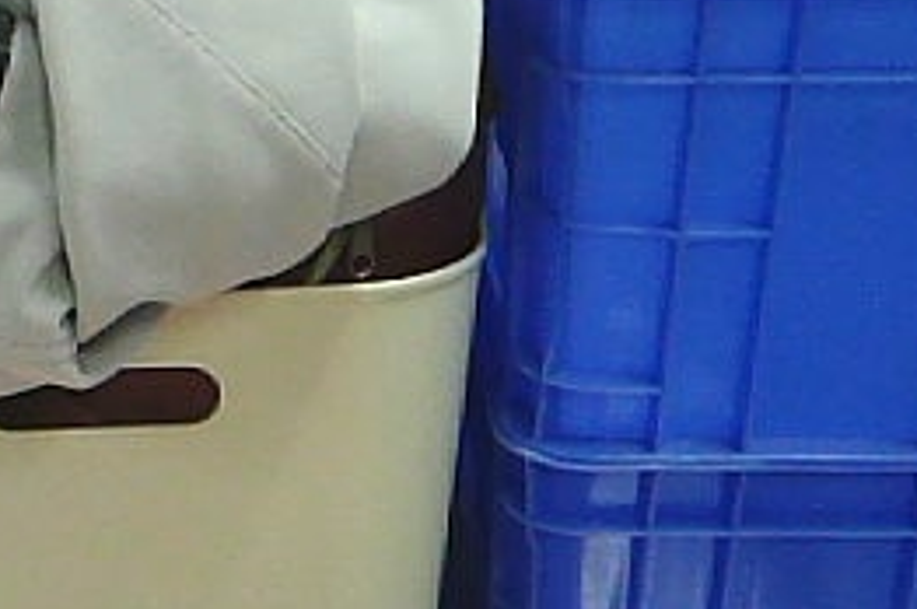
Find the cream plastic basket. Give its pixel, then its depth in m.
(250, 603), 0.586 m
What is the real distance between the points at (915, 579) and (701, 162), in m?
0.18
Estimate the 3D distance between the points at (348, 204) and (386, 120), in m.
0.03
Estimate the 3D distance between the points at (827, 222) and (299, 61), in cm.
20.0
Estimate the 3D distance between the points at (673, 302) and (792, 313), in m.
0.04
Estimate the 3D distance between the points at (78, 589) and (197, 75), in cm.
21.1
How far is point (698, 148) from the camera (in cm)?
53.1
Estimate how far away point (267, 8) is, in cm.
43.8
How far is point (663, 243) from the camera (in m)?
0.54
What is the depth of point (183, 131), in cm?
42.9
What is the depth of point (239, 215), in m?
0.45
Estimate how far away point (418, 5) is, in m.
0.48
